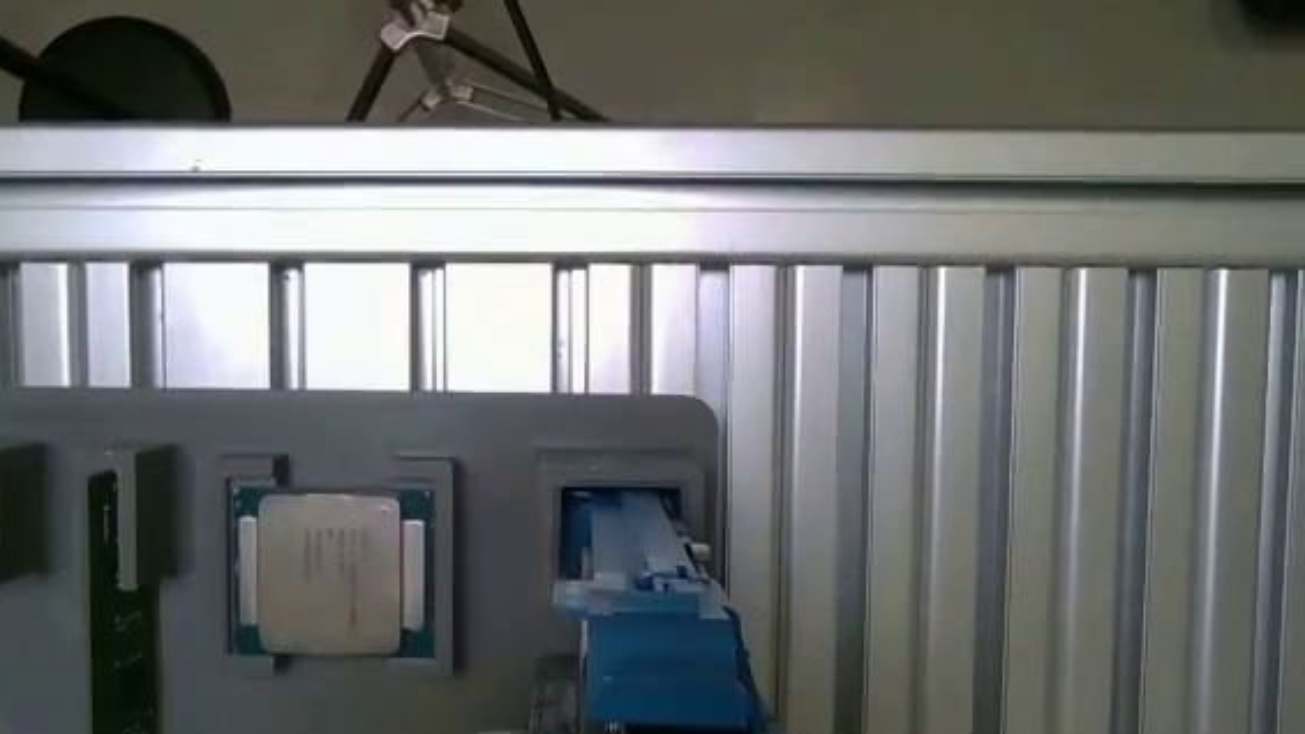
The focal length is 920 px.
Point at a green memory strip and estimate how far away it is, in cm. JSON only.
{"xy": [121, 617], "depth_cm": 24.0}
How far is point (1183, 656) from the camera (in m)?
0.27
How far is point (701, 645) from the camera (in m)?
0.13
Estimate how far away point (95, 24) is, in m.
0.96
